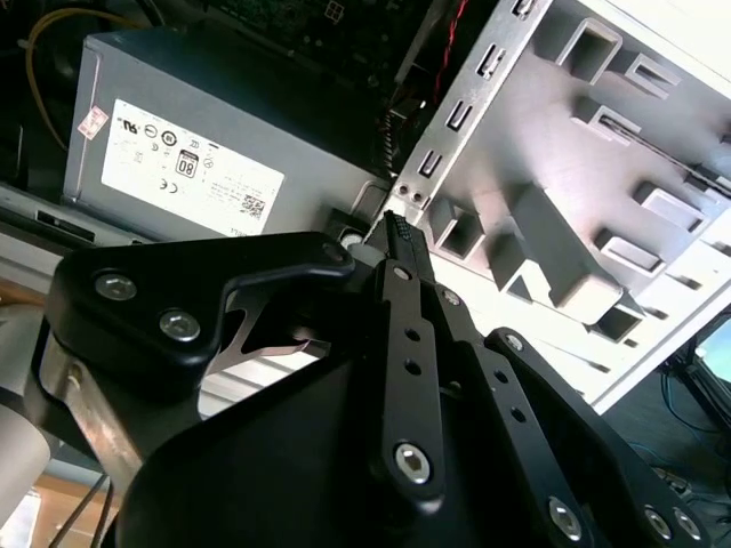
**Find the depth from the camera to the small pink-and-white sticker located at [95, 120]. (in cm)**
Close to 19.6 cm.

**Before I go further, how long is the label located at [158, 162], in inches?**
I make the label located at [158, 162] about 3.0 in.

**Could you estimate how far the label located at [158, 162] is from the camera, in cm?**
Maybe 20.5 cm.

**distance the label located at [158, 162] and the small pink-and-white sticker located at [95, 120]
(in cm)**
Estimated: 3.0 cm.

